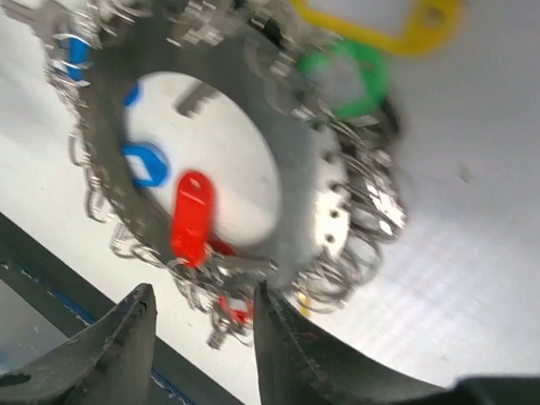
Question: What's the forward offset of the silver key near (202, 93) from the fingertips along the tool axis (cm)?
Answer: 7.5 cm

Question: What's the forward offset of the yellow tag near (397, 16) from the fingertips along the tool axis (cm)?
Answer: 4.3 cm

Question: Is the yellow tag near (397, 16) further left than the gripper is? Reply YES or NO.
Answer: NO

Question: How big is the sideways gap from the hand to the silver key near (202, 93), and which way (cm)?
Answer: left 0.1 cm

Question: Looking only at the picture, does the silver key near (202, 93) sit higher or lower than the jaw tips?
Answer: higher

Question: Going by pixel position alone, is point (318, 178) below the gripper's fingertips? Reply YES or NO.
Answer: NO

